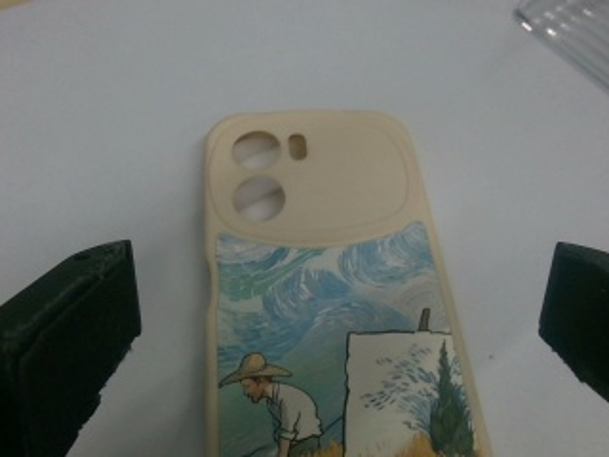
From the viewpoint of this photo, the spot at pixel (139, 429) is 12.4 cm away.
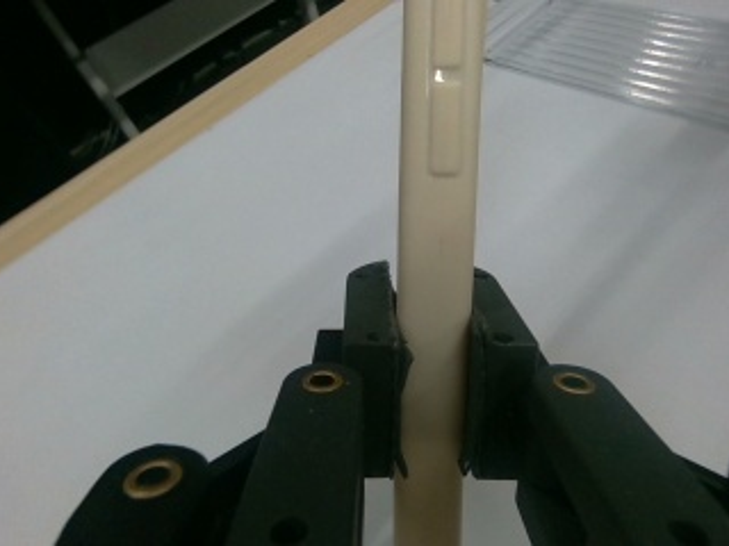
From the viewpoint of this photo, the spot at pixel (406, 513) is 9.1 cm away.
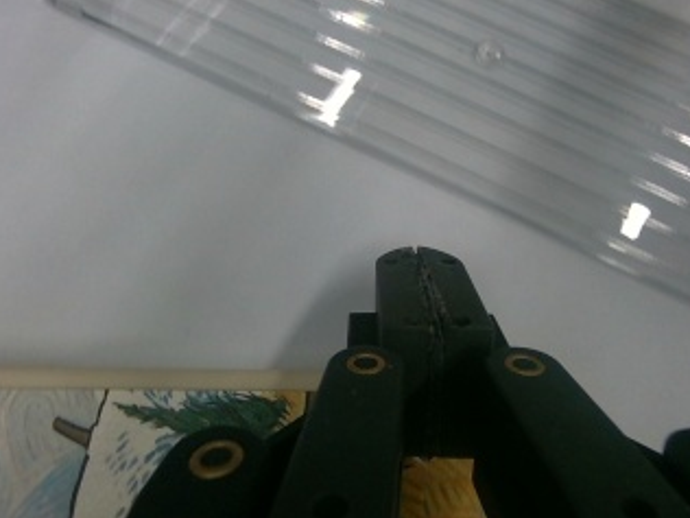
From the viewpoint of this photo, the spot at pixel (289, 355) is 11.0 cm away.
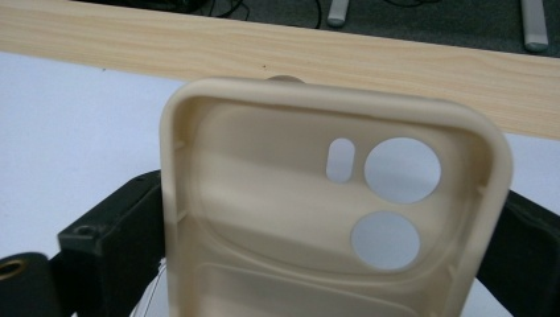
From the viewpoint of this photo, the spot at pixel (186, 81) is 22.7 cm away.
